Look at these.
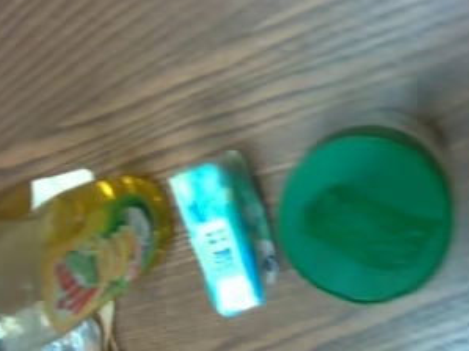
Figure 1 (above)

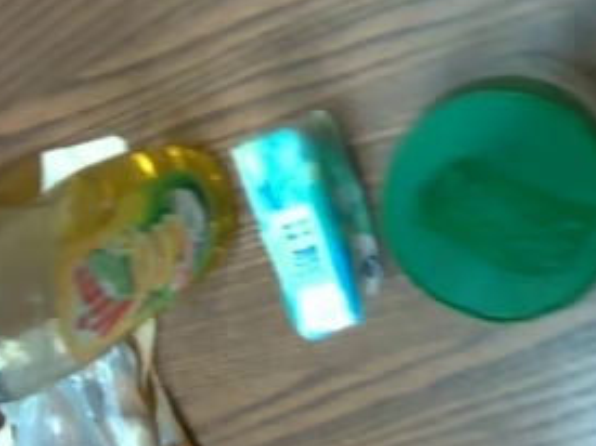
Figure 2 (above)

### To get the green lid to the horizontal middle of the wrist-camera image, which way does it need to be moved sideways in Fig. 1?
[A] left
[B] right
A

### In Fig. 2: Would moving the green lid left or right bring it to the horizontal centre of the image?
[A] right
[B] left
B

